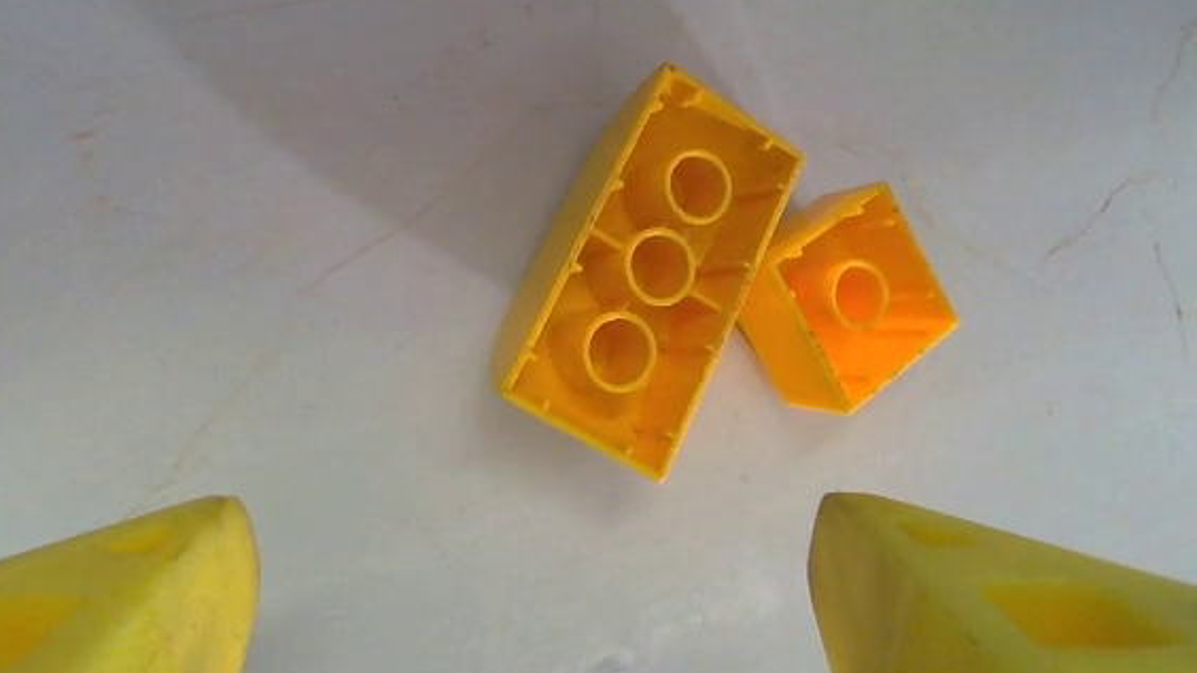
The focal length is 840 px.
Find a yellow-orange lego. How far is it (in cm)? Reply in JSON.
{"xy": [625, 313], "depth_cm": 13.6}
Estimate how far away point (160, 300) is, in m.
0.134
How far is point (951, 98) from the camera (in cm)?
19.2
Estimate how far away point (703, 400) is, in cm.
16.3
